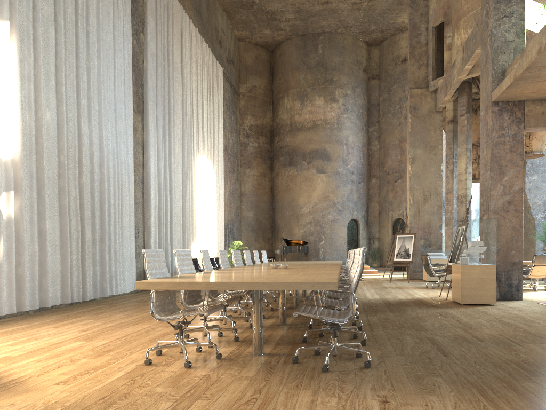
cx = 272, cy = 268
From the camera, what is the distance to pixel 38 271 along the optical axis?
781 cm

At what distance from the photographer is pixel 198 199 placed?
16124mm

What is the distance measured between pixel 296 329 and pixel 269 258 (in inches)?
637

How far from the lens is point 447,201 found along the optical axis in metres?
16.9

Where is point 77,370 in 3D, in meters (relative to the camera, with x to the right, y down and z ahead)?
(-1.65, 0.86, 3.95)

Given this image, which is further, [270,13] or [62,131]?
[270,13]

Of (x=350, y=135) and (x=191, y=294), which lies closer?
(x=191, y=294)

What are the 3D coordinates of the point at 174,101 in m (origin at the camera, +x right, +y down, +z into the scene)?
(-2.93, -4.98, 13.95)

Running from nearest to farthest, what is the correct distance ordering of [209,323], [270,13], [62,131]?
[209,323] < [62,131] < [270,13]

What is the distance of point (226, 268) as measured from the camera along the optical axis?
649 cm

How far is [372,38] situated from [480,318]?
812 inches

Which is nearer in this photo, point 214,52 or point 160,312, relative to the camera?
point 160,312

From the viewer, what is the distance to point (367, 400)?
10.2 ft

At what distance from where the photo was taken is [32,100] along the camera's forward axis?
7.55 meters

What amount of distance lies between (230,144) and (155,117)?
9.31m

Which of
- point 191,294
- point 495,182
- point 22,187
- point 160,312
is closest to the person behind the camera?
point 160,312

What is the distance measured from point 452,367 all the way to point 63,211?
7128 millimetres

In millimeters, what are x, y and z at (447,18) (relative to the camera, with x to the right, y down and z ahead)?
(5569, -7988, 14990)

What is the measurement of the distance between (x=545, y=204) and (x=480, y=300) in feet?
28.5

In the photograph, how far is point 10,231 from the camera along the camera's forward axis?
7.04 meters

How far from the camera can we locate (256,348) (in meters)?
4.48

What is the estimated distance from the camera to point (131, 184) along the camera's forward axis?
441 inches

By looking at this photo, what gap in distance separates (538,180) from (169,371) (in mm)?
14939
